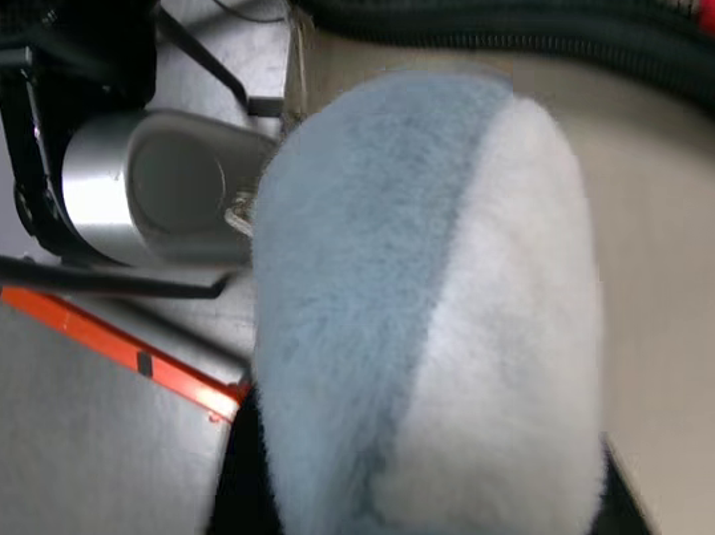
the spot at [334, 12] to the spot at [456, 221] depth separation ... 0.089 m
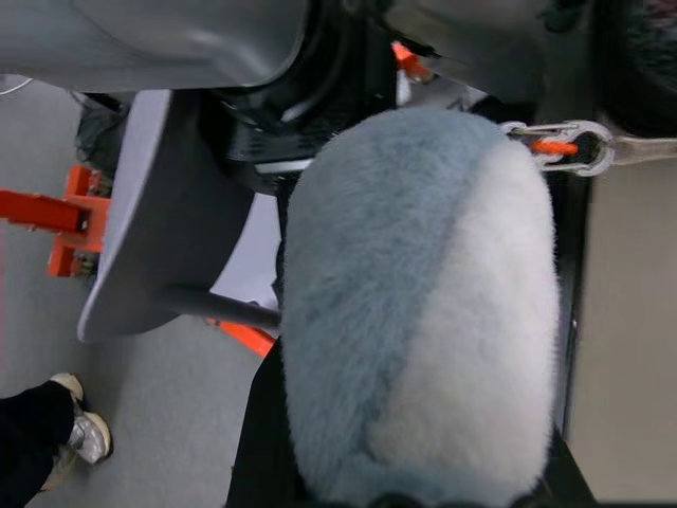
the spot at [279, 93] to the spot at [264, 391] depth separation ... 0.150 m
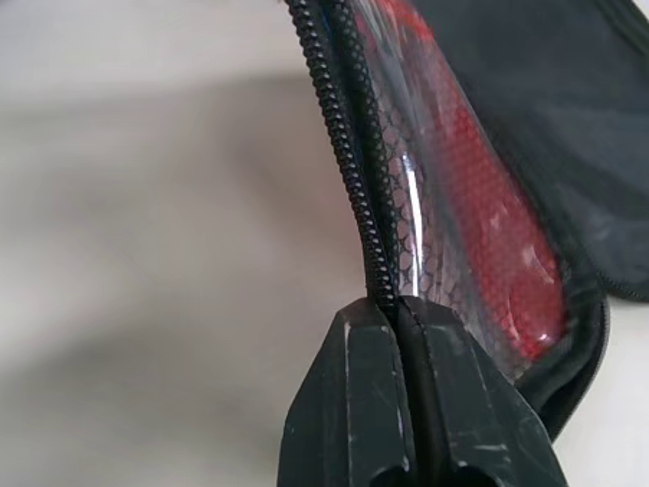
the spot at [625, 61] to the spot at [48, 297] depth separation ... 0.137 m
